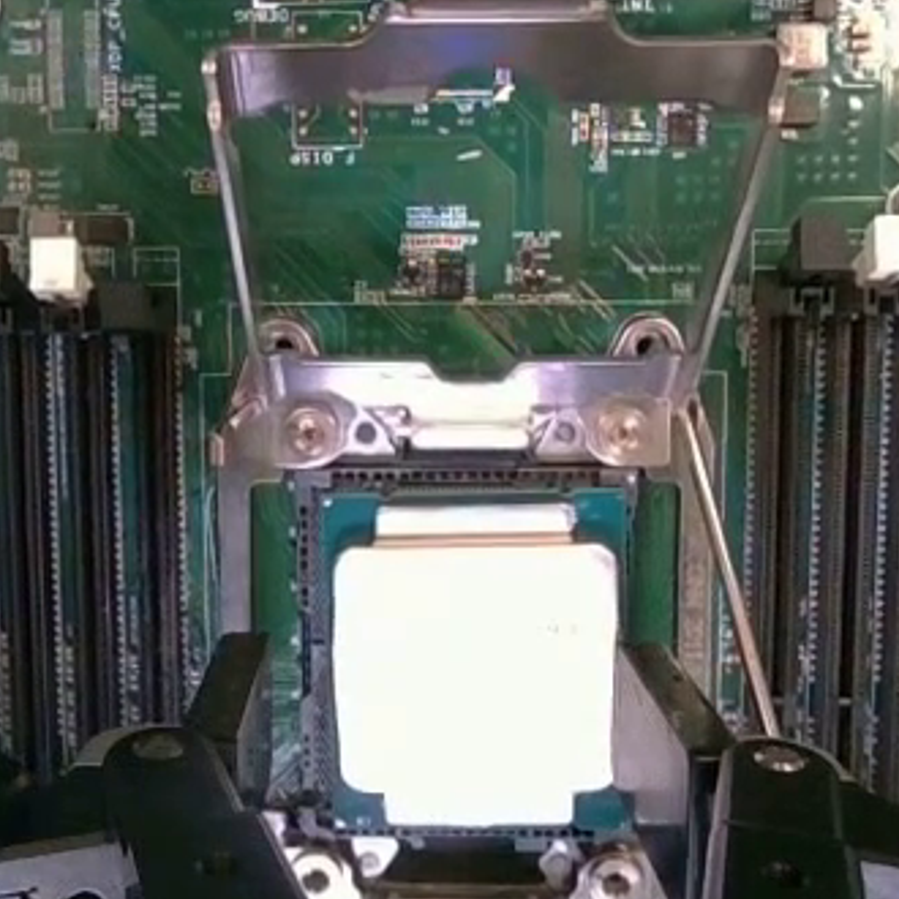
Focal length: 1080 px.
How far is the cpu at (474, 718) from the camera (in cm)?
16.6
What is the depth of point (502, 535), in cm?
15.8
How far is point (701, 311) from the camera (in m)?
0.147
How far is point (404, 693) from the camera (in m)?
0.160
